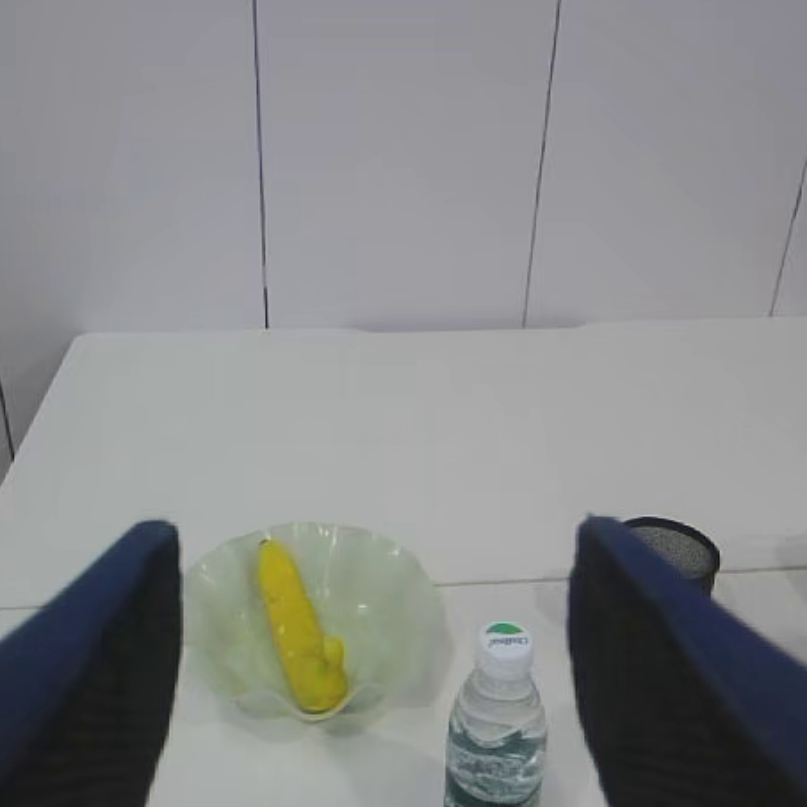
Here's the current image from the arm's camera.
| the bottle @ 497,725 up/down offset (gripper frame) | 31.4 cm down |
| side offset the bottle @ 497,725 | 7.6 cm right |
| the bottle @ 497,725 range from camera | 51.2 cm |
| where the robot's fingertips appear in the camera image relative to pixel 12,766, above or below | above |
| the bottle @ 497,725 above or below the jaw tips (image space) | below |
